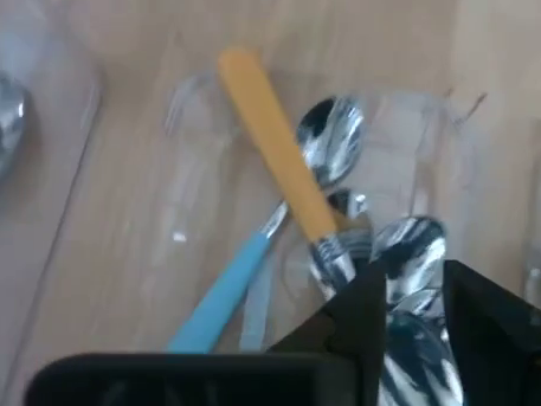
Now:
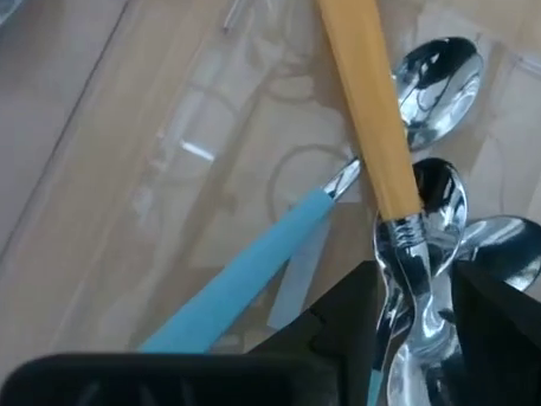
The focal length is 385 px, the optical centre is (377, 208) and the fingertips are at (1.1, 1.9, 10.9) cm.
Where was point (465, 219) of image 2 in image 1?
[375, 227]
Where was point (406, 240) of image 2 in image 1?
[330, 253]
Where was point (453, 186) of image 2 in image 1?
[359, 206]
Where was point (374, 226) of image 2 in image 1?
[308, 249]
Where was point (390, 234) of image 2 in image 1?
[317, 252]
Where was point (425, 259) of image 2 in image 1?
[349, 264]
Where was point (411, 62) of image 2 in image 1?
[306, 123]
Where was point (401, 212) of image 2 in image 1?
[321, 233]
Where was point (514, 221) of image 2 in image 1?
[410, 220]
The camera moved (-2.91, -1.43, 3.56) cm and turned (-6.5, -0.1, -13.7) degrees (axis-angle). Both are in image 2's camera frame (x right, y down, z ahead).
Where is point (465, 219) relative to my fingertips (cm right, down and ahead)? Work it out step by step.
Match in image 1: (375, 227)
Lens distortion: small
With the camera's turn undone = (375, 227) rotated by (6.5, 0.1, 13.7) degrees = (376, 183)
Shift in x = 376 - 465 = -89 px
Pixels from centre = 376 - 377 = -1 px
Depth = (focal length * move right - pixels from centre * move ahead) / shift = (385 * (-2.91) - (-1) * 3.56) / (-89) = (-1120.35 - (-3.56)) / (-89) = -1116.79 / (-89) = 12.5 cm
Right of the camera = (x - centre x) * depth / focal length = (465 - 377) * 12.5 / 385 = 2.9 cm
Down from the camera = (y - centre y) * depth / focal length = (219 - 208) * 12.5 / 385 = 0.4 cm
From the fingertips = (right, down, depth) - fingertips = (2.9, 0.4, 12.5) - (1.1, 1.9, 10.9) = (1.8, -1.5, 1.6) cm
Between the fingers? no
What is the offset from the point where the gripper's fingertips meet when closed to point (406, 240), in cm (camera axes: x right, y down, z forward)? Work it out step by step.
Match in image 1: (330, 253)
Lens distortion: small
With the camera's turn undone = (330, 253) rotated by (6.5, 0.1, 13.7) degrees = (327, 197)
Shift in x = 327 - 406 = -79 px
Pixels from centre = 327 - 377 = -50 px
Depth = (focal length * move right - pixels from centre * move ahead) / shift = (385 * (-2.91) - (-50) * 3.56) / (-79) = (-1120.35 - (-178)) / (-79) = -942.35 / (-79) = 11.9 cm
Right of the camera = (x - centre x) * depth / focal length = (406 - 377) * 11.9 / 385 = 0.9 cm
Down from the camera = (y - centre y) * depth / focal length = (240 - 208) * 11.9 / 385 = 1.0 cm
From the fingertips = (right, down, depth) - fingertips = (0.9, 1.0, 11.9) - (1.1, 1.9, 10.9) = (-0.2, -0.9, 1.0) cm
Between the fingers? maybe
